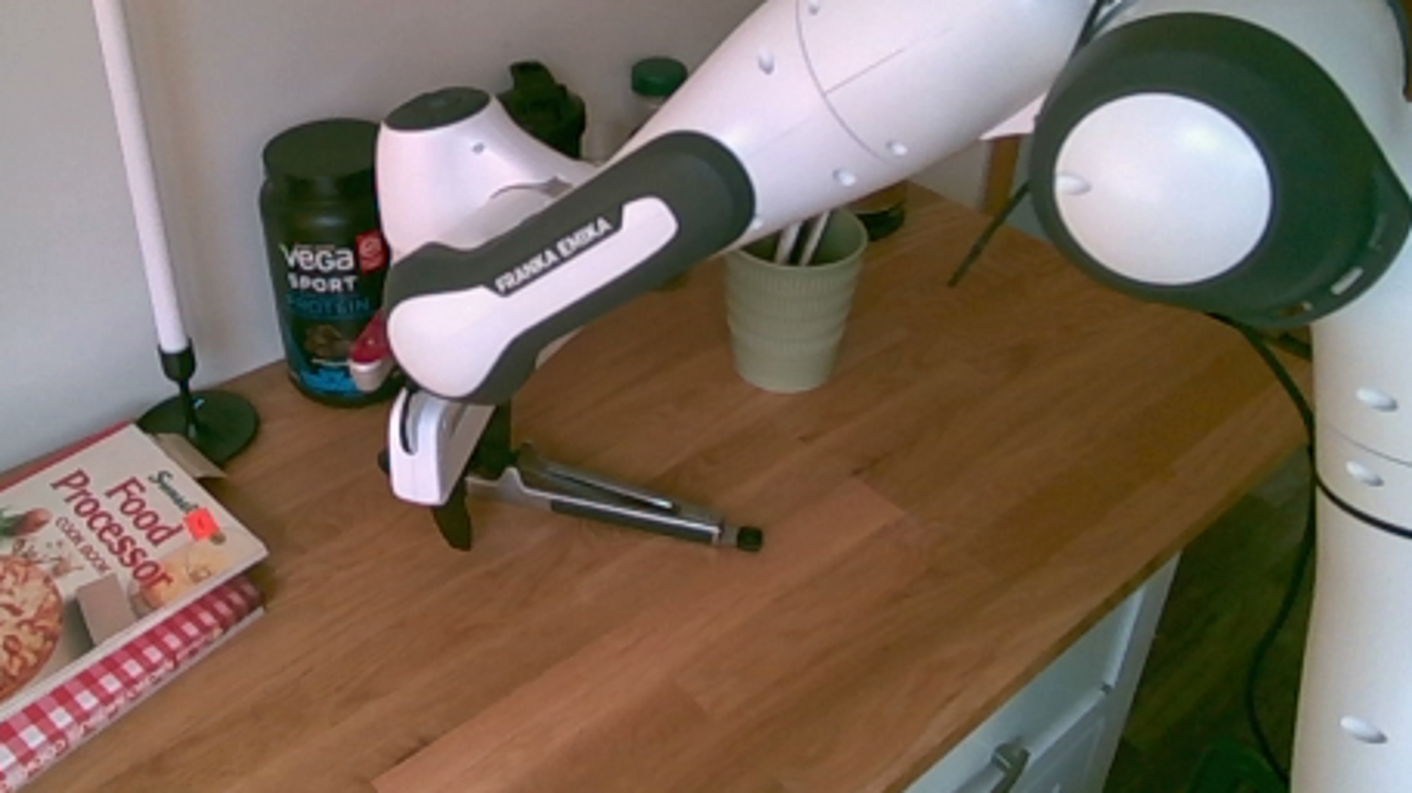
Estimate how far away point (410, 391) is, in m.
0.79
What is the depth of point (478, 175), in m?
0.76
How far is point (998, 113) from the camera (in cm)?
52.4
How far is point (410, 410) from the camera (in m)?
0.79
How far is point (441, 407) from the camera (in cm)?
80.6
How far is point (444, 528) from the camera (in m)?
0.91
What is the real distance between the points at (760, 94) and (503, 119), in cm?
24.0
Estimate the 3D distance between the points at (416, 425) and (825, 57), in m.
0.39
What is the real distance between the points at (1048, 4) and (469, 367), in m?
0.34
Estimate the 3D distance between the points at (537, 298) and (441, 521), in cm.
32.9
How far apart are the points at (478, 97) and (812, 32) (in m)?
0.28
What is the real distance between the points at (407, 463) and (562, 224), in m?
0.27
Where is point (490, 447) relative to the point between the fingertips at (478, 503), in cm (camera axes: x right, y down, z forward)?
0.9, -4.0, 2.1
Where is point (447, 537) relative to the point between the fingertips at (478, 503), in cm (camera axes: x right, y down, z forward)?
-2.1, 1.6, -4.3
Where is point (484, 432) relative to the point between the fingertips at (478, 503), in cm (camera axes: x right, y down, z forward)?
0.4, -5.3, 1.4
